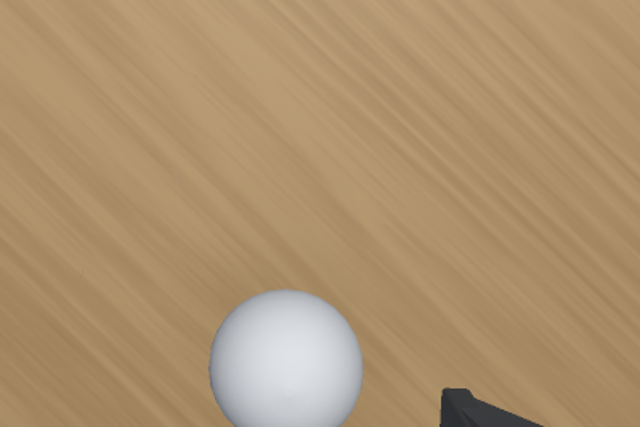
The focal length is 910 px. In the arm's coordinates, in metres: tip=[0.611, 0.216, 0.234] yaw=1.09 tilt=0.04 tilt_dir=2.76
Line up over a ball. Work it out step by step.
Ball: pixel (286, 363)
Going straight down, the gripper lands at: (216, 218)
Gap right in the image ≈ 0.032 m
Gap up in the image ≈ -0.048 m
Image right, in the arm's axes = (cos(yaw), sin(yaw)) = (cos(1.09), sin(1.09)) = (0.462, 0.887)
Image up, in the arm's axes = (-sin(yaw), cos(yaw)) = (-0.887, 0.462)
Move = gap right × image right + gap up × image up = 0.032 × (0.462, 0.887) + (-0.048) × (-0.887, 0.462) = (0.057, 0.006) m
Target = tip + move = (0.611, 0.216) + (0.057, 0.006) = (0.668, 0.222) m
Distance to move = √(0.057² + 0.006²) = 0.057 m
Lined up to begin with (within 0.02 m)? 0.057 ≥ 0.02, so no
